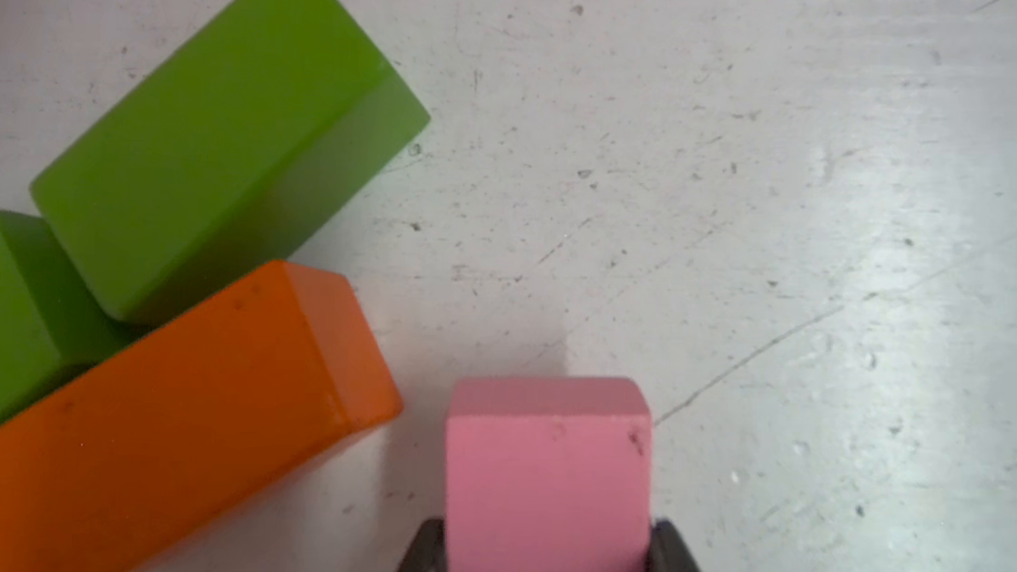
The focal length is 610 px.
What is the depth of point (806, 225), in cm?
12.1
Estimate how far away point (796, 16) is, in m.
0.128
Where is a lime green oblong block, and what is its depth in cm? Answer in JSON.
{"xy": [268, 119], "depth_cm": 10.2}
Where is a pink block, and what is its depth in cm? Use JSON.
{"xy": [547, 442], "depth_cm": 8.4}
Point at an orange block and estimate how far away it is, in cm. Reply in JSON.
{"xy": [261, 377], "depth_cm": 9.6}
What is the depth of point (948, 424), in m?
0.113
